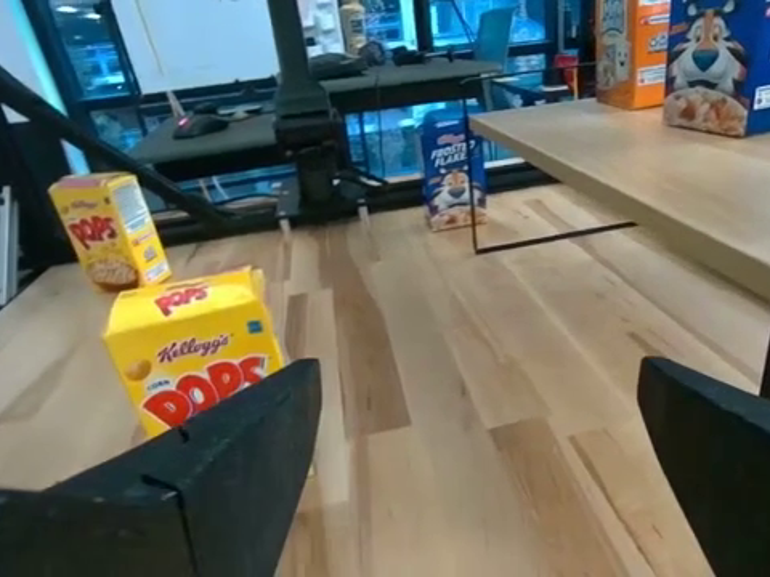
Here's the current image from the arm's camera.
### If you guide a person sharing the camera's view toward the orange box located at (616, 56) by clock directions, with 12 straight ahead, is it closer to 3 o'clock or 9 o'clock?
3 o'clock

### Once the photo is flipped top to bottom, which side of the frame holds the yellow cereal box located at (193, 347), right or left?
Left

### To blur out the part of the orange box located at (616, 56) for privacy, which half of the image should I blur, right or left?
Right

